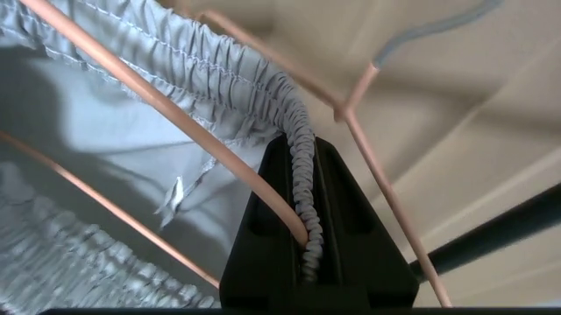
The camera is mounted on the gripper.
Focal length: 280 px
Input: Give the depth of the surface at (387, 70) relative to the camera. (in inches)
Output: 13.2
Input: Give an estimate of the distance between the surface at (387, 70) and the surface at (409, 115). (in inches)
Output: 3.3
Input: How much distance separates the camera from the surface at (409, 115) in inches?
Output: 15.2
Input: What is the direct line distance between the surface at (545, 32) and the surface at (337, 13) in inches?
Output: 9.7
